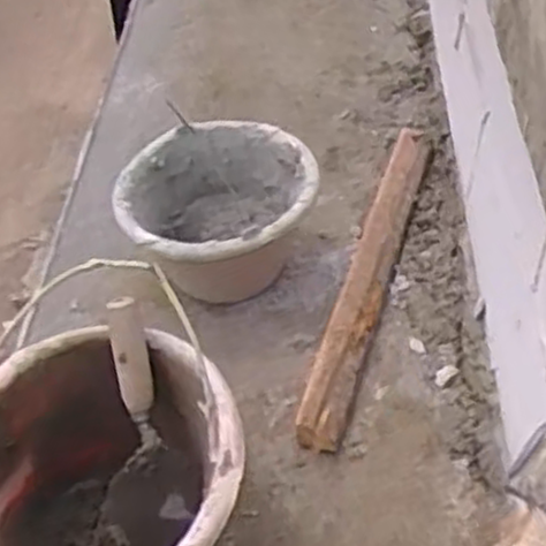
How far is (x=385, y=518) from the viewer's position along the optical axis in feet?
3.281

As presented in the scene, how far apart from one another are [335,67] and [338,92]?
0.276 feet

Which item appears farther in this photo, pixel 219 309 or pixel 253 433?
pixel 219 309

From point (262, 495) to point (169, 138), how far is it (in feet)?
1.588

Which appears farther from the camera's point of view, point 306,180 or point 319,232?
point 319,232

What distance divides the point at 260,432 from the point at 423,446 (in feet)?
0.634

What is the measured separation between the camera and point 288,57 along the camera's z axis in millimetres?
1683

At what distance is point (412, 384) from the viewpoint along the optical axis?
112.0 centimetres

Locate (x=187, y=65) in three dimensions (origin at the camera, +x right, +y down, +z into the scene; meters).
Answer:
(-0.155, -0.377, 1.597)

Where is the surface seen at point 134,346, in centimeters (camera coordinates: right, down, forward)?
(-14.0, 7.3, 92.2)

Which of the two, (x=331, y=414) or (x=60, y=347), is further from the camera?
(x=331, y=414)

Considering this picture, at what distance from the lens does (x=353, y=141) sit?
4.768ft

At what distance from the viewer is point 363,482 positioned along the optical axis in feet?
3.393

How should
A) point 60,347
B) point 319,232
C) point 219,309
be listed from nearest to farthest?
point 60,347 < point 219,309 < point 319,232

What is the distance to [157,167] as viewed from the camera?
3.923 feet

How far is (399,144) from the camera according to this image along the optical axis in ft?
4.572

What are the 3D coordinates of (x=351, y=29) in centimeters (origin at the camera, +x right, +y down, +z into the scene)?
(16.2, -50.2, 179.3)

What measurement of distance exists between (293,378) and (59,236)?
0.487m

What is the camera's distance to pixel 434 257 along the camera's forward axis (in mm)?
1250

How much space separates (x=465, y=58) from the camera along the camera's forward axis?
135.5 centimetres

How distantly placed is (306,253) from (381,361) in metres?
0.211

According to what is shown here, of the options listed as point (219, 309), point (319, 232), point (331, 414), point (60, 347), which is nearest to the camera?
point (60, 347)

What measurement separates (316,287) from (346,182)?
231mm
